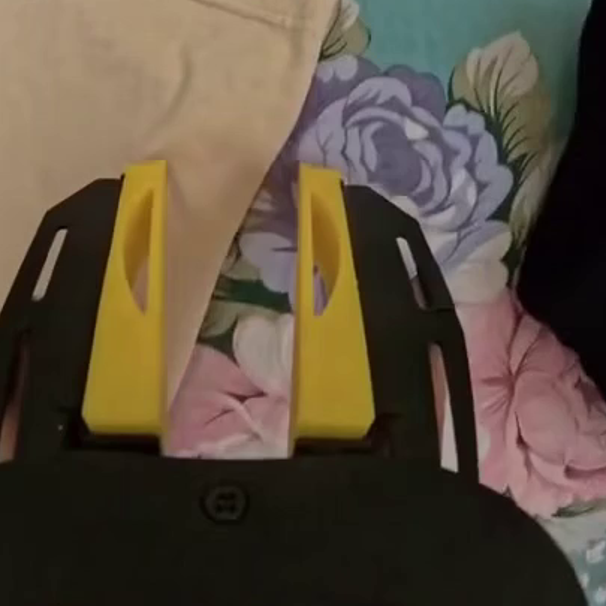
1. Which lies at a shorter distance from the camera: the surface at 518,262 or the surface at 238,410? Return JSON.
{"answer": "surface at 518,262"}
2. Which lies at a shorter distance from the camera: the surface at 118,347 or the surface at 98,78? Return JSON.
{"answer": "surface at 118,347"}
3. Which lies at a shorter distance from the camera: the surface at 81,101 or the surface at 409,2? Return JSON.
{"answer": "surface at 409,2"}
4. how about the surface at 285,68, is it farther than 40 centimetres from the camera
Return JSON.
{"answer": false}
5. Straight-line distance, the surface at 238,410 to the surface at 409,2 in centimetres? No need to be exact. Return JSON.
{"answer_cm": 21}
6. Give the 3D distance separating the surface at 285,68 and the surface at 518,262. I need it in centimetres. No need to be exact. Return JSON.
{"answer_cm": 13}
